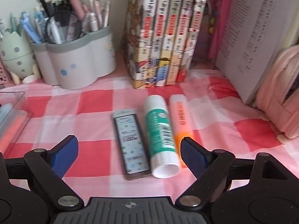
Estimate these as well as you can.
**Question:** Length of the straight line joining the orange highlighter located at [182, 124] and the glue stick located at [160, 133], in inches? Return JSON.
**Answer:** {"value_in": 1.7}

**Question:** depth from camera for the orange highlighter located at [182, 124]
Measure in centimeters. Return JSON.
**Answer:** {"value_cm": 24.8}

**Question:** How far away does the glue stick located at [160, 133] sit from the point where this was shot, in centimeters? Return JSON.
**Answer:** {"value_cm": 22.1}

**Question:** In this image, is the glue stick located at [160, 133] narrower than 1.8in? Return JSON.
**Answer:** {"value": true}

